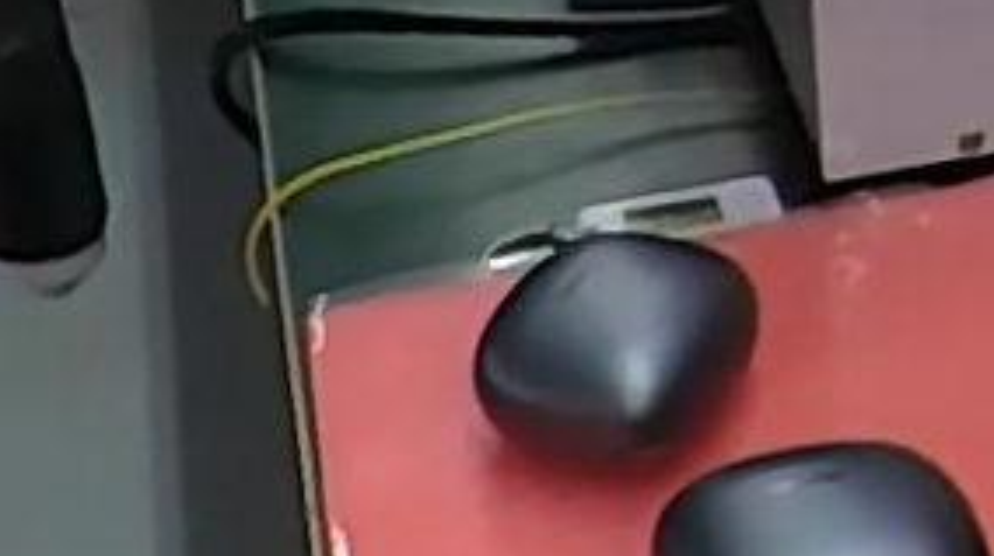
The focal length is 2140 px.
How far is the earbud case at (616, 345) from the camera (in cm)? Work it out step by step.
Edges: (476, 345), (754, 345)
True size ≈ 5.7 cm
Size in the image = 754 - 476 = 278 px
Depth = focal length * true size / size in the image = 2140 * 5.7 / 278 = 43.9 cm
